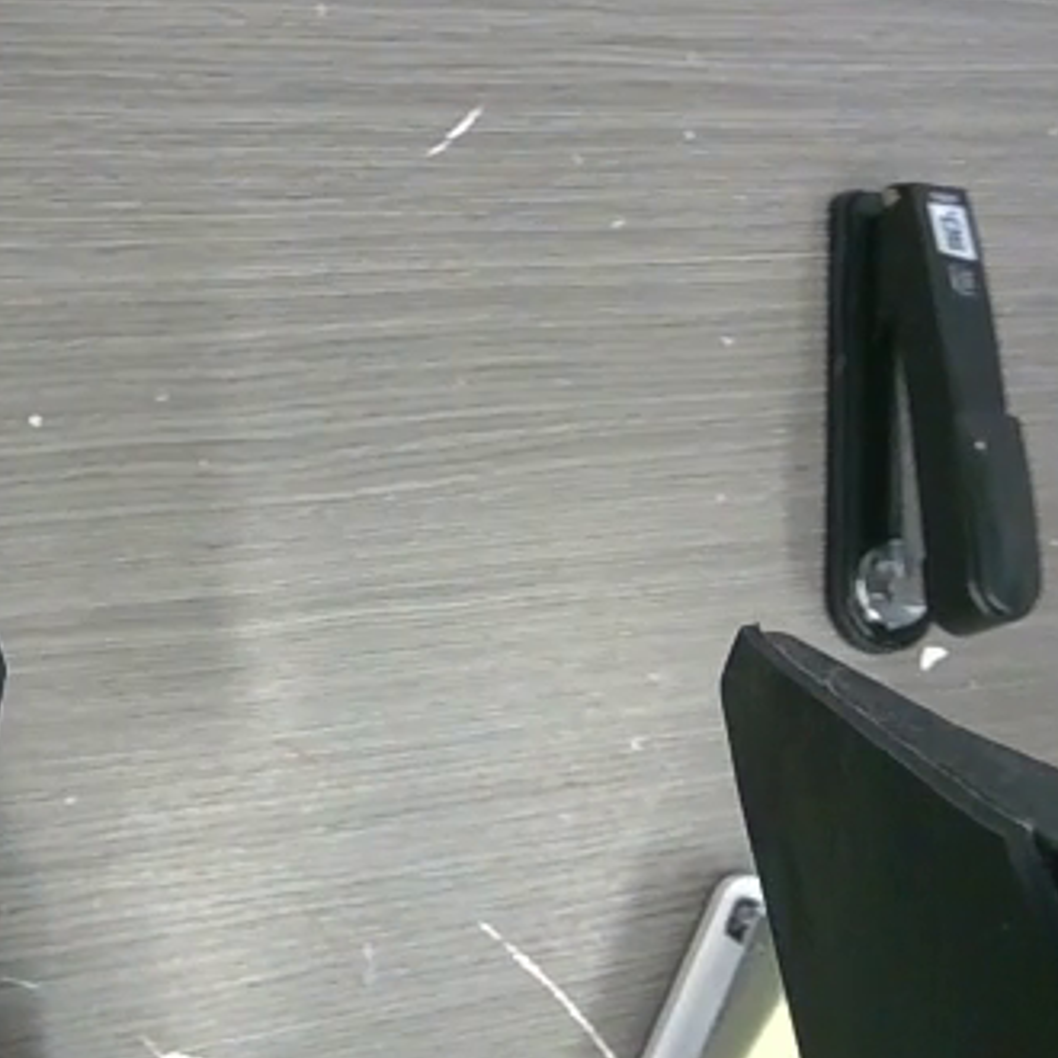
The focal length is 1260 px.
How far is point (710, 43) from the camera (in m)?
0.427
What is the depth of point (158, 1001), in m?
0.356
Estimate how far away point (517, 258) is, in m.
0.402
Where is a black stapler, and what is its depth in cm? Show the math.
Position in the image: (928, 437)
Opposite edges: (932, 187), (932, 617)
Span in pixels = 617 − 187 = 430 px
Physical span ≈ 13.8 cm
Depth = focal length × physical span ÷ span in pixels = 1260 × 13.8 ÷ 430 = 40.4 cm
